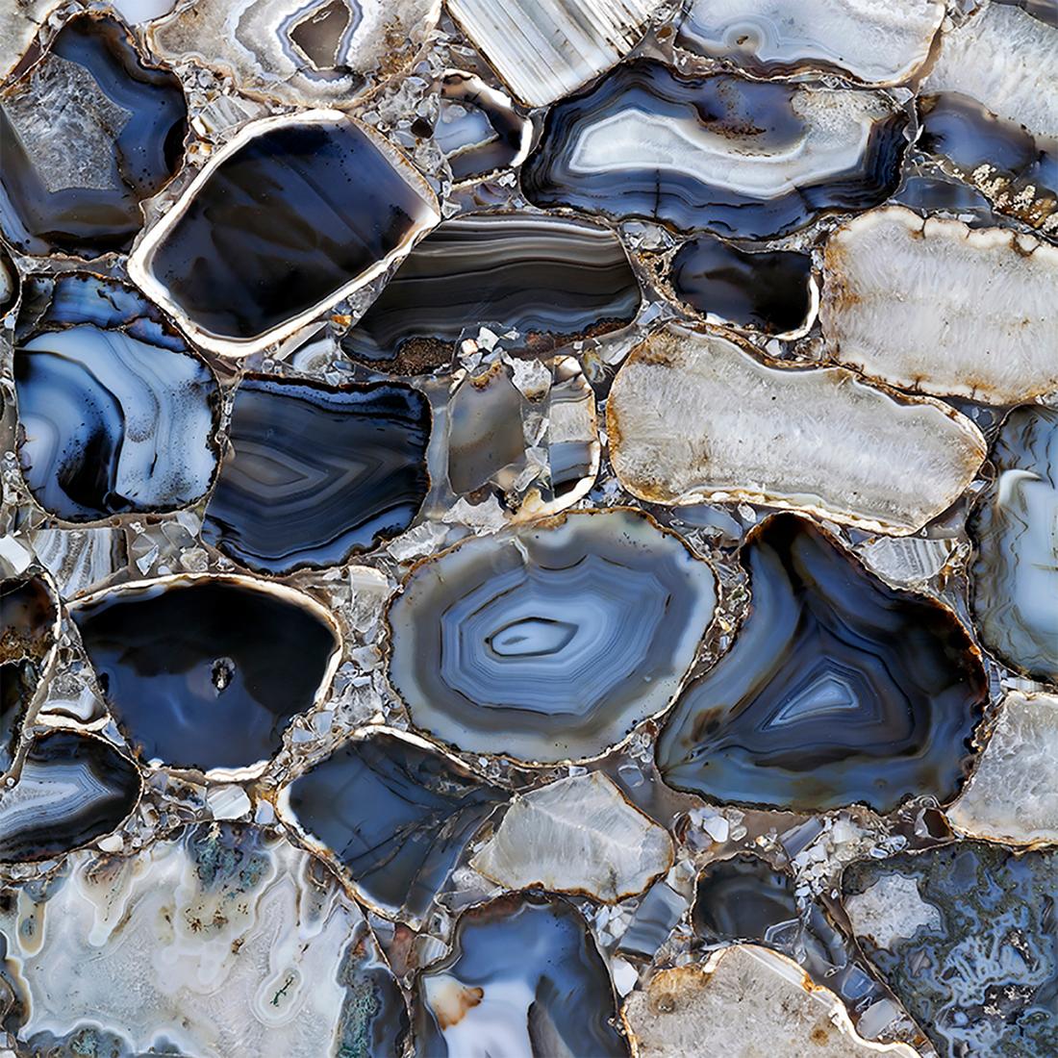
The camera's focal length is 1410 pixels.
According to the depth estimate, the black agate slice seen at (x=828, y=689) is 300mm from the camera.
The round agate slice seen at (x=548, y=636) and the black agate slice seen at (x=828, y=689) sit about 61mm from each other.
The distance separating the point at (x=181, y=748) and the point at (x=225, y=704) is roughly 13mm.
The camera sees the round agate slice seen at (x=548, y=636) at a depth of 299mm.
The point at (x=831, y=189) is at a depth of 296mm.
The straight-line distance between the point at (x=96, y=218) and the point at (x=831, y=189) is 155mm.
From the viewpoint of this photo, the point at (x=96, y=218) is 296mm away.
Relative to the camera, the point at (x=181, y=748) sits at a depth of 300mm.
